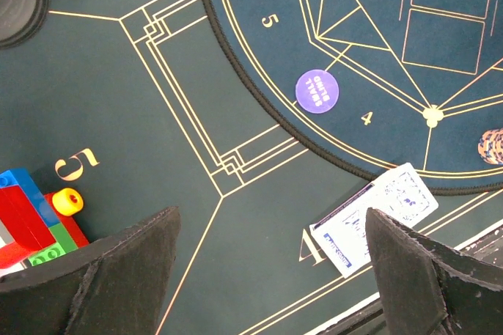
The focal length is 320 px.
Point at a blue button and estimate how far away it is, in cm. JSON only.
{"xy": [317, 91], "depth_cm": 34.3}
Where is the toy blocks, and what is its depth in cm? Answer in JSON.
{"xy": [17, 218], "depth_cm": 27.0}
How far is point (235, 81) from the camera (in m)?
0.343
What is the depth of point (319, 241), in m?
0.344
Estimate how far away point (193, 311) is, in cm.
35.9
